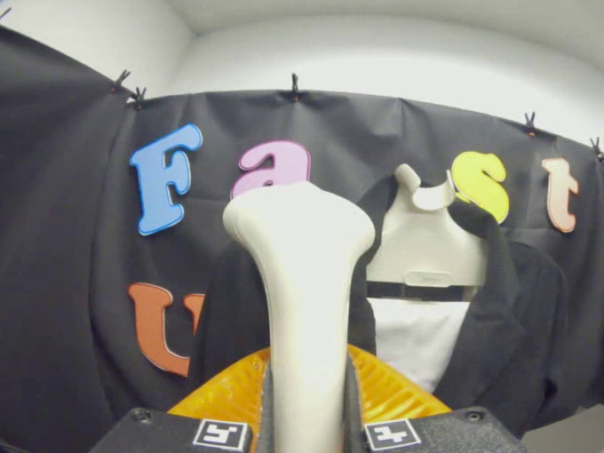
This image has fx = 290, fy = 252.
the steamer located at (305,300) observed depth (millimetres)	117
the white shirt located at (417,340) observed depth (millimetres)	211
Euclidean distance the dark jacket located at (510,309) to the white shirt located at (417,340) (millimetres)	95
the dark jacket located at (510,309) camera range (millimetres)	202
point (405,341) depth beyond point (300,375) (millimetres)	113
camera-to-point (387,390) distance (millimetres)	88
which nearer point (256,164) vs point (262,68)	point (256,164)
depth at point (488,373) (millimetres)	184
